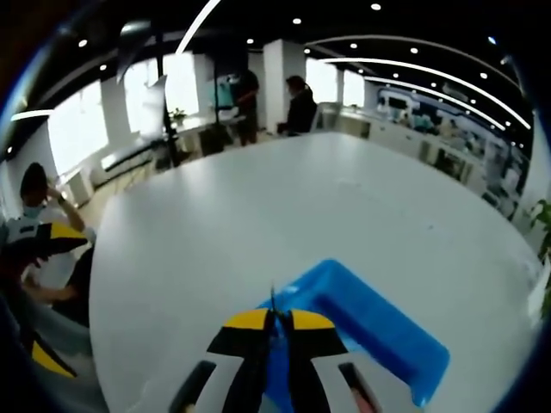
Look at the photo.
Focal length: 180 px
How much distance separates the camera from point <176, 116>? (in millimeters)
In camera coordinates, point <176, 116> has a depth of 2136 mm.

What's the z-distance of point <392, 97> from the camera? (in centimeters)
The distance between the lens and point <392, 97> is 328 cm.

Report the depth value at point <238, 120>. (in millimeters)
In camera coordinates, point <238, 120> has a depth of 1847 mm.

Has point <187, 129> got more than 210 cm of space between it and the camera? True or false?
False

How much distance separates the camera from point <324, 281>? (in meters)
From the lens, point <324, 281> is about 0.18 m away.

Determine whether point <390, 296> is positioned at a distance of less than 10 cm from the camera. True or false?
False

